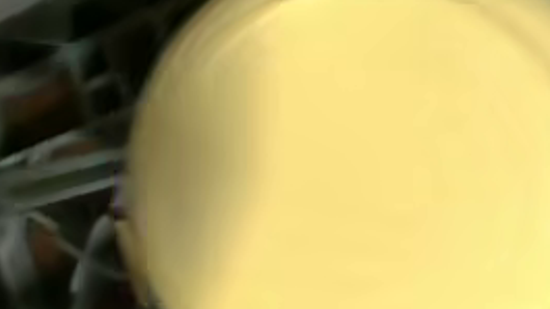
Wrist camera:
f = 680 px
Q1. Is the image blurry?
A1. Yes, the image is noticeably blurry.

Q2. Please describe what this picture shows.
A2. The picture shows a large, smooth, pale yellow rounded surface, possibly a plate or similar object, filling most of the view, with a dark and blurry background along the left side.

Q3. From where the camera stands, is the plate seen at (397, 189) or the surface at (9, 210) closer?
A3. The plate seen at (397, 189)

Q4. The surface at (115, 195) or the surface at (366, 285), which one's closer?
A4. The surface at (366, 285)

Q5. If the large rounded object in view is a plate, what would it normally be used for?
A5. A plate is normally used for holding and serving food.

